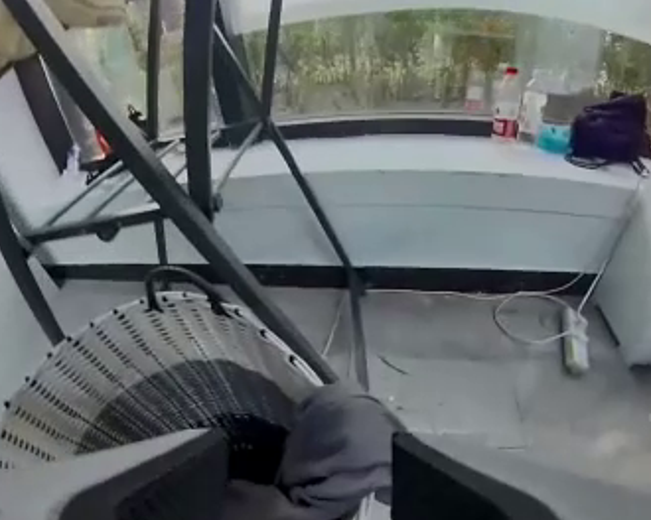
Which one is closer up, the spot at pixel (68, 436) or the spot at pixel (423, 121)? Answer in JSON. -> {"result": "spot at pixel (68, 436)"}
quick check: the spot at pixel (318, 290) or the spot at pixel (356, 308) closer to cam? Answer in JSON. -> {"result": "spot at pixel (356, 308)"}
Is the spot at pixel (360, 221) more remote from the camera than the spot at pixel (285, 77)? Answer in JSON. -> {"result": false}
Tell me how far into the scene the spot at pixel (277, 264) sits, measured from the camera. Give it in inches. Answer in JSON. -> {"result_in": 36.7}
